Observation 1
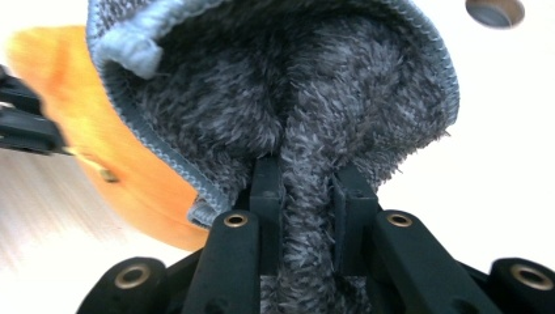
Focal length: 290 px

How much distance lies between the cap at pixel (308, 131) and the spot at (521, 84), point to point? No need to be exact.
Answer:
9 inches
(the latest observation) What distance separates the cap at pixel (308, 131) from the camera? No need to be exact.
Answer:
3 inches
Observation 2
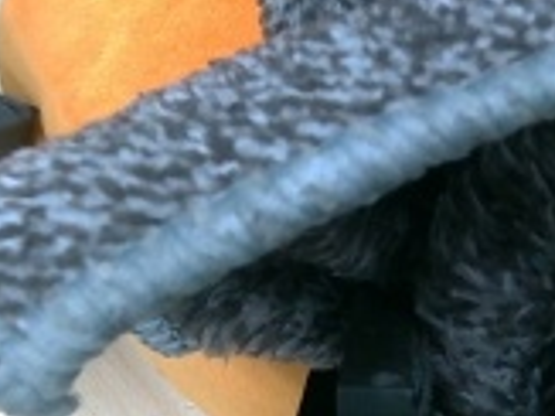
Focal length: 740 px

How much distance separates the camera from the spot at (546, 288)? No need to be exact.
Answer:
3 inches
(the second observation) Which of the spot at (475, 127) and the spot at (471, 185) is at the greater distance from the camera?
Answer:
the spot at (471, 185)
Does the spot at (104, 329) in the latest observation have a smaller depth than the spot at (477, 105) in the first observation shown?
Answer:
yes
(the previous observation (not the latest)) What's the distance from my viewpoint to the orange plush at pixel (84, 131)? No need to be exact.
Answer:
5 inches
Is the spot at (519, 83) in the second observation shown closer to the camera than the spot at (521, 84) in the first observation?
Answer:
yes
